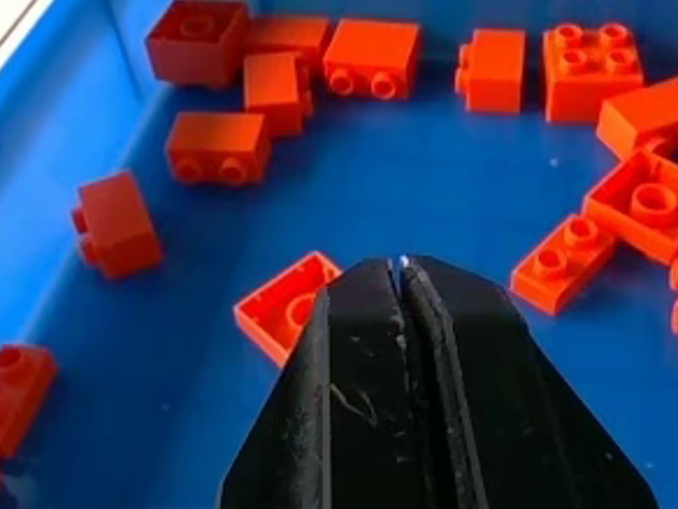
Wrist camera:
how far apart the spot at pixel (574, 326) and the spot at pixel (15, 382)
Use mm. Approximately 150mm
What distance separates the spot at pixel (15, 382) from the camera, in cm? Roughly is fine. Approximately 24cm
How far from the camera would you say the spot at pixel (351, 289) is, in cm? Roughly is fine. Approximately 8cm
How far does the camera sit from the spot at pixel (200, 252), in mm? Approximately 282mm
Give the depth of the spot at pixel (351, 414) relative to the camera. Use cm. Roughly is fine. Approximately 7cm
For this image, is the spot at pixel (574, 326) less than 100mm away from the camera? No
